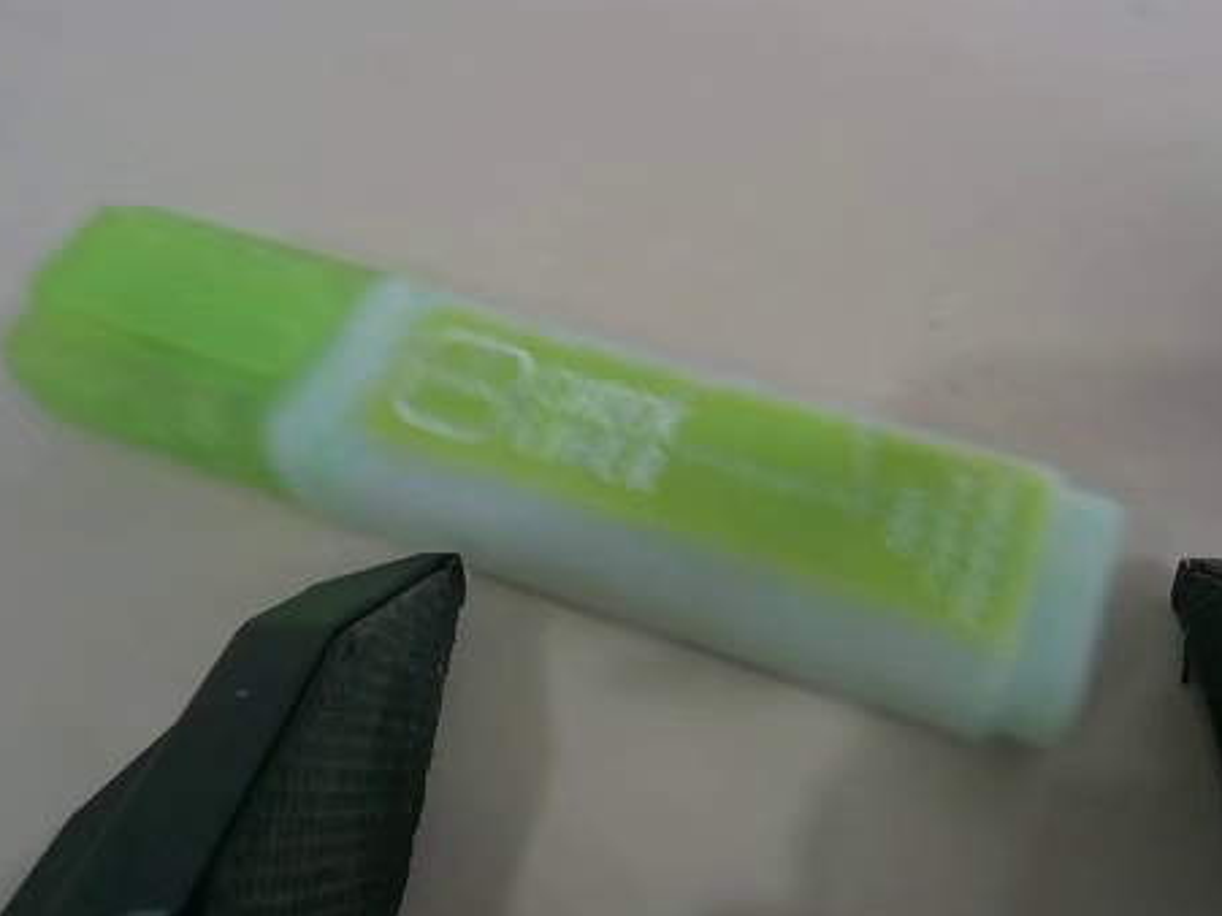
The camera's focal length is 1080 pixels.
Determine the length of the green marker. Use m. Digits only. 0.108
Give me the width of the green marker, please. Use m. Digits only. 0.024
